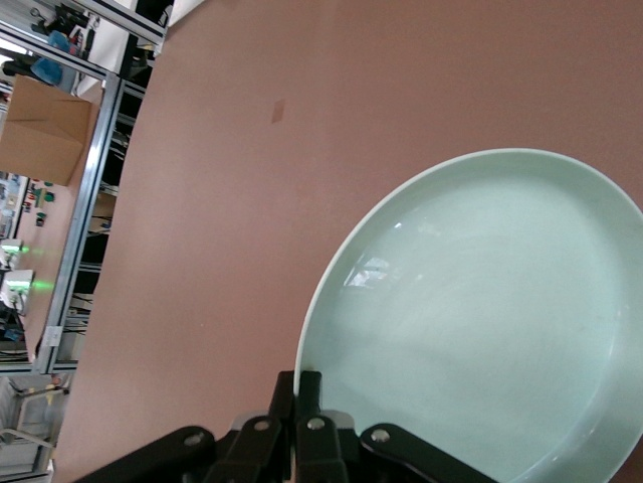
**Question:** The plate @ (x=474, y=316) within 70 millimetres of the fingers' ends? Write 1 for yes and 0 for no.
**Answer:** 0

